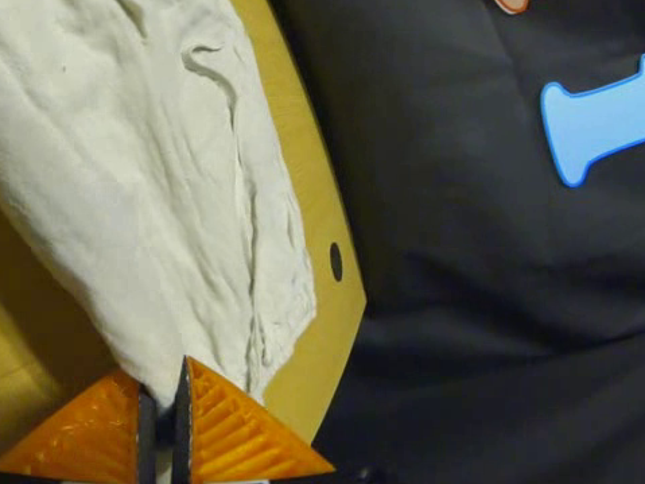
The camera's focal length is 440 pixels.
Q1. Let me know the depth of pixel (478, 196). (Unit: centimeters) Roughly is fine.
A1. 63 centimeters or so.

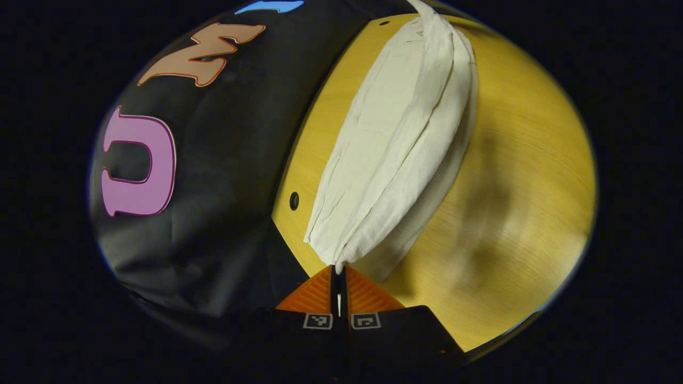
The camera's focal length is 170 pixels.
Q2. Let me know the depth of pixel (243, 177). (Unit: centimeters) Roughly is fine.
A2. 41 centimeters or so.

